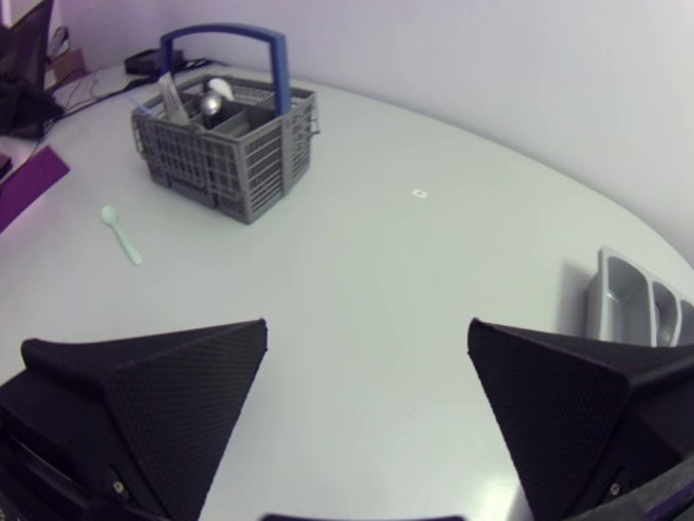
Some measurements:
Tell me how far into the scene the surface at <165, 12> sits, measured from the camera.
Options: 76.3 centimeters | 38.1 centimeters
76.3 centimeters
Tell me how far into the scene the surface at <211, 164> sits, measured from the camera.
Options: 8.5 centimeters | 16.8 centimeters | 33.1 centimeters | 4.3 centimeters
33.1 centimeters
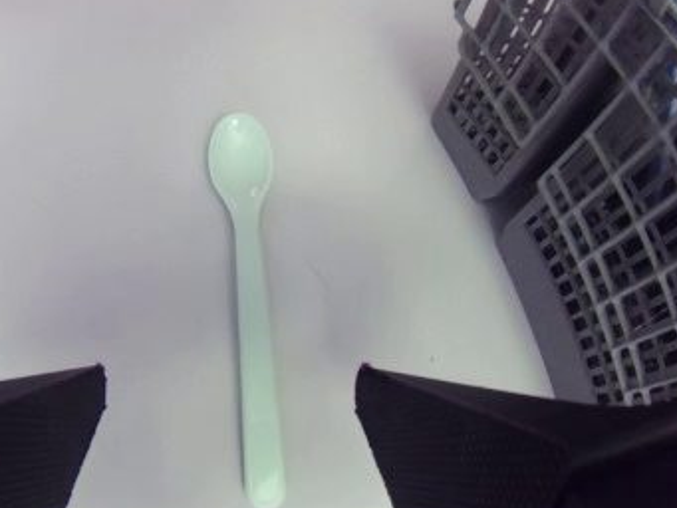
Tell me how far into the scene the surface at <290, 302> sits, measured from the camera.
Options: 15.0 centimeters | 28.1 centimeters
15.0 centimeters
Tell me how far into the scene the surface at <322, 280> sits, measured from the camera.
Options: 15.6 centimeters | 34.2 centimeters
15.6 centimeters
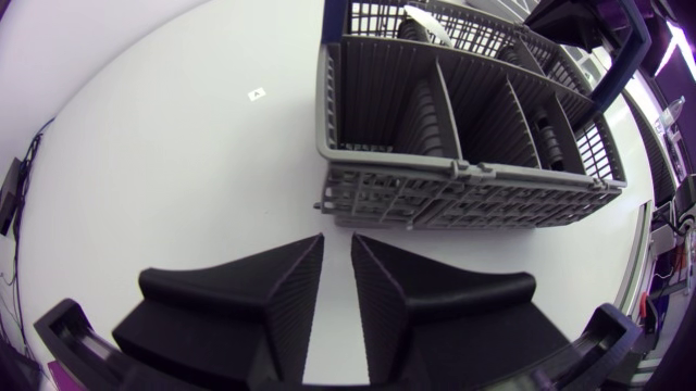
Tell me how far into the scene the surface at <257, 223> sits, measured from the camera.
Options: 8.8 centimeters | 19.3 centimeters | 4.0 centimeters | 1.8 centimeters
19.3 centimeters
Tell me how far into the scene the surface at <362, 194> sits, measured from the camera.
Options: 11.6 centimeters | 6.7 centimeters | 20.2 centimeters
11.6 centimeters
